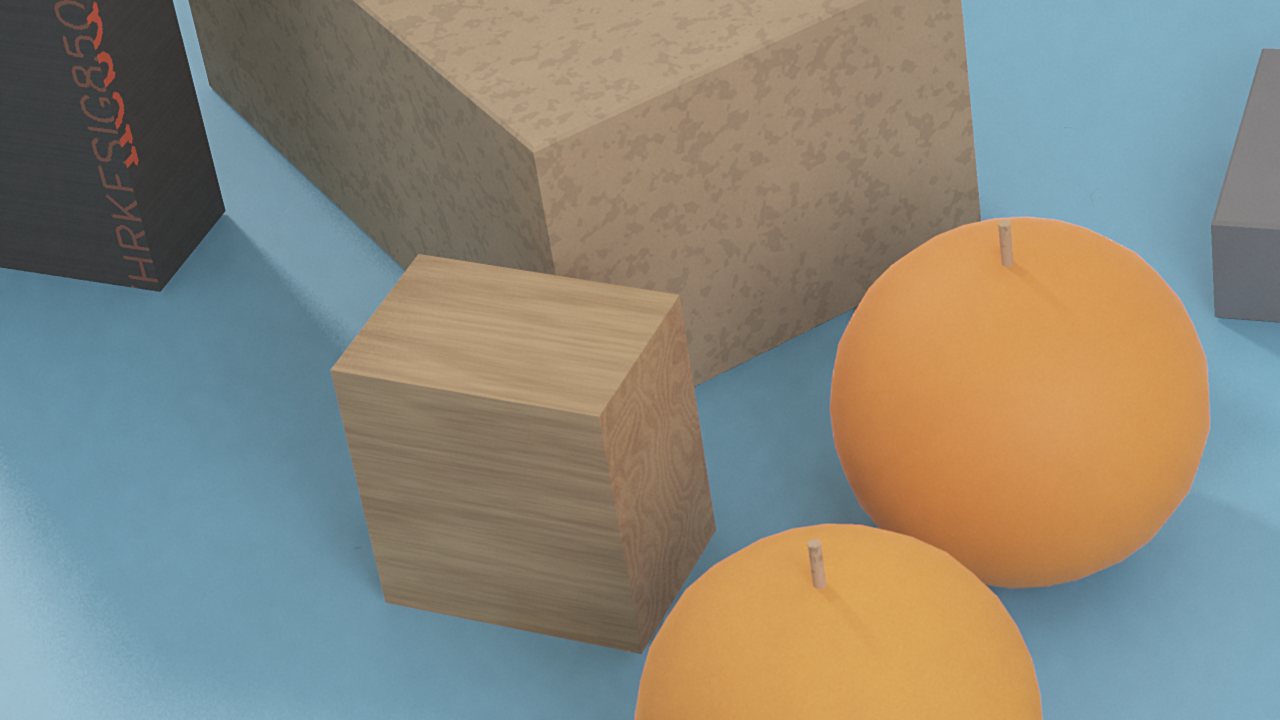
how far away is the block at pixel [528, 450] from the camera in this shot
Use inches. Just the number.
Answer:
28.5
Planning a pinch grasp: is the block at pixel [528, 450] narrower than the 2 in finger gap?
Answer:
No.
